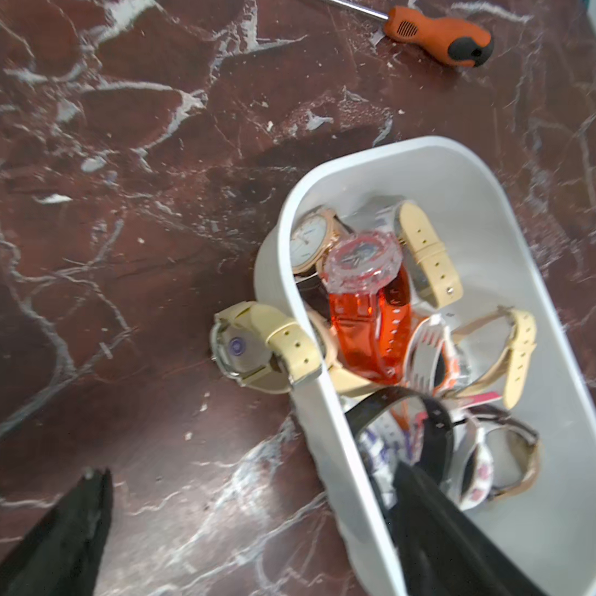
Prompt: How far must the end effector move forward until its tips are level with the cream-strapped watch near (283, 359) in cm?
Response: It's 5.3 cm.

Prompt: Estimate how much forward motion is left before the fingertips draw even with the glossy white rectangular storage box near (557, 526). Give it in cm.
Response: Estimated 7.4 cm.

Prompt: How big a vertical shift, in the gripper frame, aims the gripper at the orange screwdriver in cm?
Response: Go 11.4 cm up.

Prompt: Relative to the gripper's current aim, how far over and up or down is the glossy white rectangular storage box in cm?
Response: Move 18.9 cm to the right and 14.4 cm down.

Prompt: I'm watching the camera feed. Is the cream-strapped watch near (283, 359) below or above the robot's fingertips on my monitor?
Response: In the shot, the cream-strapped watch near (283, 359) is above the robot's fingertips.

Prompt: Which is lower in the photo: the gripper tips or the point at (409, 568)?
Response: In the photo, the point at (409, 568) appears lower than the gripper tips.

